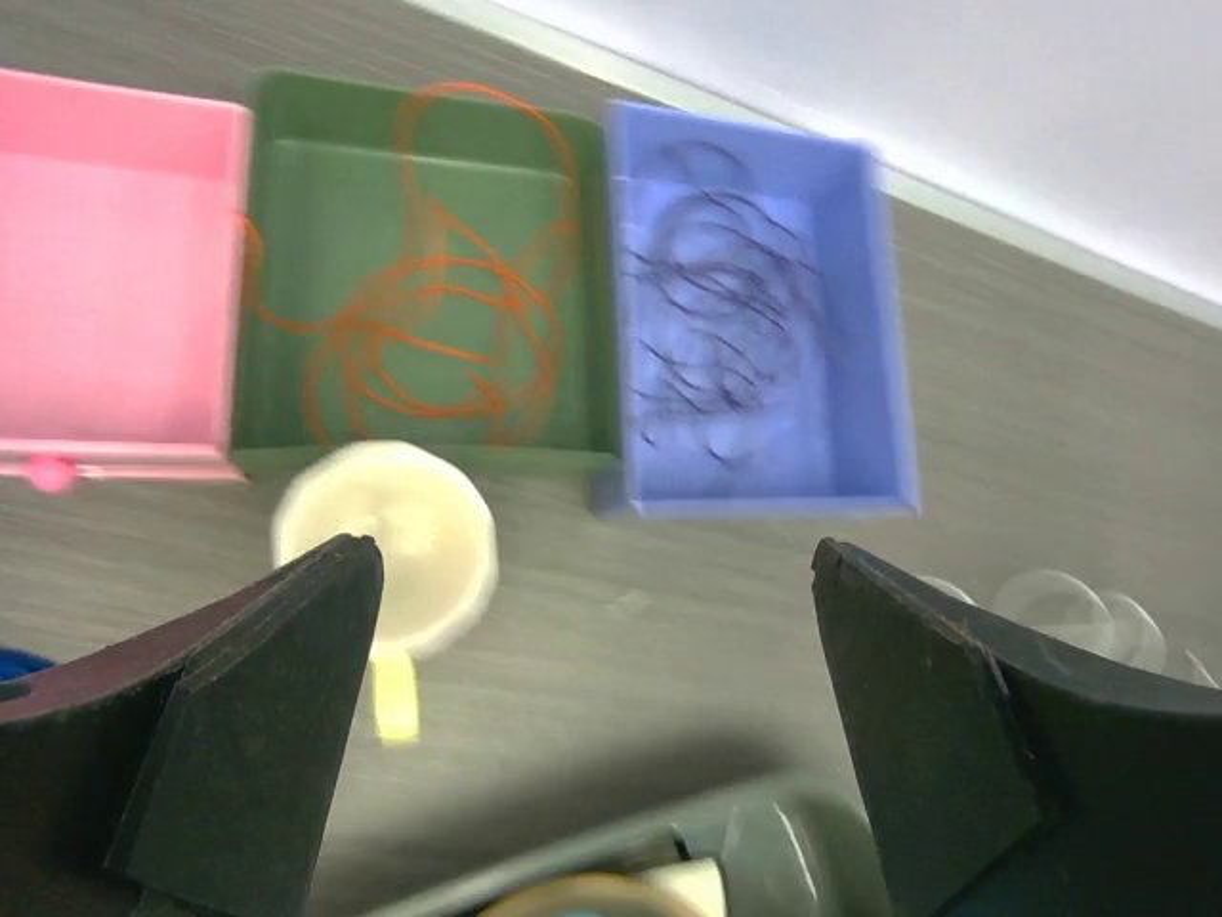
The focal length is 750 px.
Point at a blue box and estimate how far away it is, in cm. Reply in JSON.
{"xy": [841, 287], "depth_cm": 48.0}
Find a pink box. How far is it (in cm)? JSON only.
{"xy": [115, 268], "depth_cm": 37.9}
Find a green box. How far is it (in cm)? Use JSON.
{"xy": [308, 213], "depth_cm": 41.4}
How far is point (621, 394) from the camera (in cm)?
38.6
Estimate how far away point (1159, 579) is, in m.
0.558
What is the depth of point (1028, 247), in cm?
58.4
